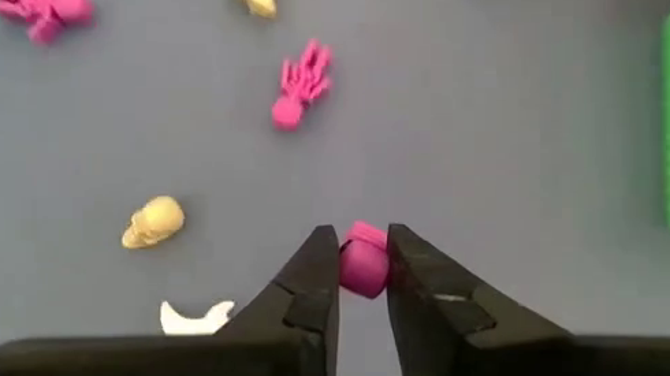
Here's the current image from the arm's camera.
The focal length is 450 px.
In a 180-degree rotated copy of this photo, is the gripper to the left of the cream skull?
yes

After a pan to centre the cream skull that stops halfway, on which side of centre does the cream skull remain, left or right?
left

